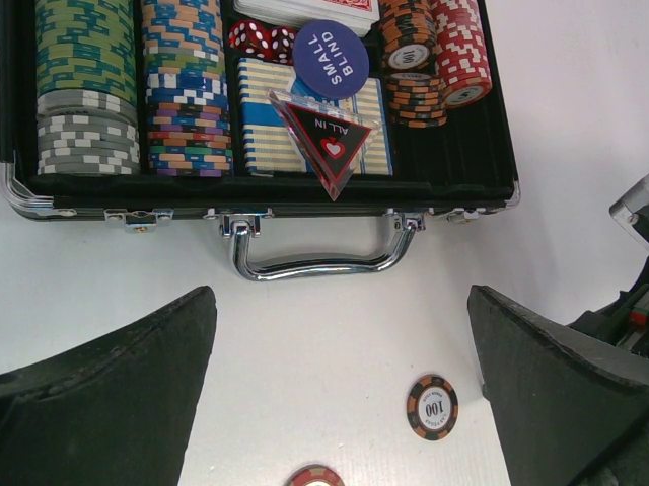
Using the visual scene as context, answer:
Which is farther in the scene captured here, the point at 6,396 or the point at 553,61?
the point at 553,61

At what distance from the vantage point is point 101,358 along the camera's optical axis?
0.088m

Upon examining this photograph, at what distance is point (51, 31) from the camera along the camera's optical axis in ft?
0.625

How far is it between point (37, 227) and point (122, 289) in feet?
0.157

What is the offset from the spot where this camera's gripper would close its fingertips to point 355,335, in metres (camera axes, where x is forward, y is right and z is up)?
(0.120, 0.013, -0.039)

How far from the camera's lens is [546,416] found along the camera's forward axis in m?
0.091

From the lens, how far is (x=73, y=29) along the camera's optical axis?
0.190 meters

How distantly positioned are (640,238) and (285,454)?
210 mm

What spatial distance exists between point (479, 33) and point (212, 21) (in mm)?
184

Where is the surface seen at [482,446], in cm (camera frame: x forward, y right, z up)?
(29.2, 10.9, -14.0)

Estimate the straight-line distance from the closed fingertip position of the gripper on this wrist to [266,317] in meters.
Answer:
0.110

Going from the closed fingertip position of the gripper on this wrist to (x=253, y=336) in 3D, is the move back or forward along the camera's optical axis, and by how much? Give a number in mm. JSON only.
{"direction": "forward", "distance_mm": 95}

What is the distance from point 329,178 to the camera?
0.739ft

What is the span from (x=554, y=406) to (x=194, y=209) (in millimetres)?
171

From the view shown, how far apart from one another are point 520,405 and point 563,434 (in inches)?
0.83

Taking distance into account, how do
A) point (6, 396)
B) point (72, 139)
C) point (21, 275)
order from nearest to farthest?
point (6, 396) < point (72, 139) < point (21, 275)

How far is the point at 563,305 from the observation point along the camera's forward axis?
1.150 feet

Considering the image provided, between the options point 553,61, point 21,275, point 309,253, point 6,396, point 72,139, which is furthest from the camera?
point 553,61

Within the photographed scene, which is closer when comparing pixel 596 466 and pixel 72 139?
pixel 596 466

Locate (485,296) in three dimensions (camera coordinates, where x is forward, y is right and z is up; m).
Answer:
(0.131, 0.050, -0.016)

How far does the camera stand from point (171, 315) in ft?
0.384

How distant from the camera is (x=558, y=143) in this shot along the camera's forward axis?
1.265 feet

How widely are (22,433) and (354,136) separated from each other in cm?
21.6

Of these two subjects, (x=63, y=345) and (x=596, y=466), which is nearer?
(x=596, y=466)

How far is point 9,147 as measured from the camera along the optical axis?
0.602 ft

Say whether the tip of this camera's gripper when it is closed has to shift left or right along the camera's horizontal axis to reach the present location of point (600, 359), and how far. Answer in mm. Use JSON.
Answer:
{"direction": "right", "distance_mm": 46}

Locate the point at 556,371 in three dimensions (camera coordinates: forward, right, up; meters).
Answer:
(0.086, 0.048, -0.026)
